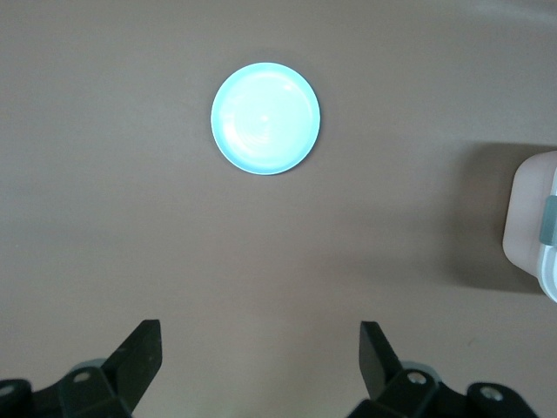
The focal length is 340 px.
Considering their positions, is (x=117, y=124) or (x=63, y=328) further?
(x=63, y=328)

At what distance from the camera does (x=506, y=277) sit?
0.60 m

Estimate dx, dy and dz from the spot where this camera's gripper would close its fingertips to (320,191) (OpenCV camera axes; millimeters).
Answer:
(80, -100, 433)

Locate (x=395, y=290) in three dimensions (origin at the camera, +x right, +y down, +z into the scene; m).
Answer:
(0.208, 0.141, 0.612)

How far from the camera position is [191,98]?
59.0 centimetres

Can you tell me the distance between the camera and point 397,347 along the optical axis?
0.63 meters

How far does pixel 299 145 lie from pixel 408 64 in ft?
0.74

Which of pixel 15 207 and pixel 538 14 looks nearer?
pixel 538 14

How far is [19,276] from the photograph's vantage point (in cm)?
65.5

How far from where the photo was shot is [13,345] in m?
0.68

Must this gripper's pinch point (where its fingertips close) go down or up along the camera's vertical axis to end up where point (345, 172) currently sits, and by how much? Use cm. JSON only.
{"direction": "up", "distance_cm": 13.2}

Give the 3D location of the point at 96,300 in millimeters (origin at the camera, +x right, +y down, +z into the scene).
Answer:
(-361, 172, 652)

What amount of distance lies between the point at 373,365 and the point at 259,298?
20.37 inches

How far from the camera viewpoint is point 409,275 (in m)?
0.61

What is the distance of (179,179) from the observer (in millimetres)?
610

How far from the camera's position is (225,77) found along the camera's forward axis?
58.2 cm

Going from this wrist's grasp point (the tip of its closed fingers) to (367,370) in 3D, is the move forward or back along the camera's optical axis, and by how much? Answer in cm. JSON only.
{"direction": "back", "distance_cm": 2.9}

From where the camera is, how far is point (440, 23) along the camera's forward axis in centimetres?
54.7

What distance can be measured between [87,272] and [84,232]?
0.08 metres

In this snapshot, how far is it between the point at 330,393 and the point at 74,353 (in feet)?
1.69

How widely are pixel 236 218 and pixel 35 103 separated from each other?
0.42m

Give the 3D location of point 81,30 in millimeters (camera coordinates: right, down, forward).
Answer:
(-351, -319, 586)

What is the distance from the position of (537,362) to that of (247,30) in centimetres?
78.7

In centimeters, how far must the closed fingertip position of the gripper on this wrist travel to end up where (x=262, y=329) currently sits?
50.1

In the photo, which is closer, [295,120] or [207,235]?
[295,120]
